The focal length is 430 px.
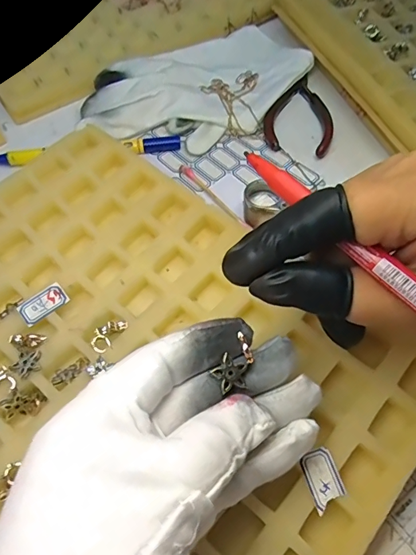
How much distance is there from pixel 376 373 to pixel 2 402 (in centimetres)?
17.1

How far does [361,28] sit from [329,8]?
0.110ft

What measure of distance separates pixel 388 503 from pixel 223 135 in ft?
0.799

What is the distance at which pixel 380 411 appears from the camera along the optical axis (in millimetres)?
191

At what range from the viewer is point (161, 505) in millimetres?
116

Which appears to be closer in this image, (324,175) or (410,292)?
(410,292)

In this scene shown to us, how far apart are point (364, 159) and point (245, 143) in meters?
0.083

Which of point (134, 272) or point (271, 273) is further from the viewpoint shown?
point (134, 272)

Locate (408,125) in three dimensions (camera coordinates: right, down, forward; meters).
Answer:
(0.122, -0.092, 0.263)

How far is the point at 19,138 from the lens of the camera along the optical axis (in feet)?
1.032

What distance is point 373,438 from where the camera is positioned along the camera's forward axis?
0.186m

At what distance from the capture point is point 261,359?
0.555 ft

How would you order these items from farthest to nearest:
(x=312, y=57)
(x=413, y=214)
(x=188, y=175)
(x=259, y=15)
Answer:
(x=259, y=15) → (x=312, y=57) → (x=188, y=175) → (x=413, y=214)

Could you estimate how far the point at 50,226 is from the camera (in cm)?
24.9

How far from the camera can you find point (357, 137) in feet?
1.021

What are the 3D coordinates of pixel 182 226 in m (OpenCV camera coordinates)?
(-0.014, -0.028, 0.242)

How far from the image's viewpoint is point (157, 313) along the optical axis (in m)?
0.222

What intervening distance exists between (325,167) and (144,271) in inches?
5.91

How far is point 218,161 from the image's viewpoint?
0.299 m

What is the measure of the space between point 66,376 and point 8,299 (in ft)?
0.184

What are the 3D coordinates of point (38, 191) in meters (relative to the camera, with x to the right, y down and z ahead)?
(-0.102, -0.052, 0.259)

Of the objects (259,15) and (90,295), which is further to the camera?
(259,15)

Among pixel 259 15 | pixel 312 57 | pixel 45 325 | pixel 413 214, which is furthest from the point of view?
pixel 259 15
